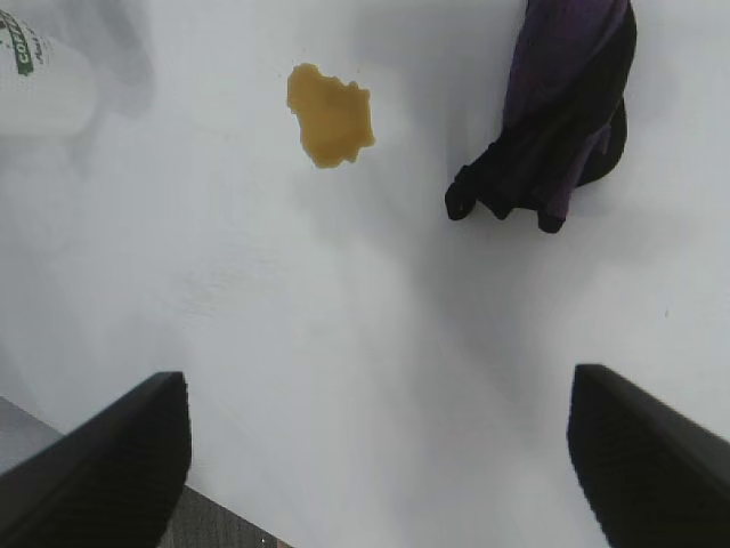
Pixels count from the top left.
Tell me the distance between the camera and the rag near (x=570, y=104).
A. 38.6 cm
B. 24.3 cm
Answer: B
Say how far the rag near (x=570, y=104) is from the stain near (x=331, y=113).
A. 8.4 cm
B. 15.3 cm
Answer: B
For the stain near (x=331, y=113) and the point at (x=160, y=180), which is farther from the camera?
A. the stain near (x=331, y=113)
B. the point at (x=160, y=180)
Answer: B
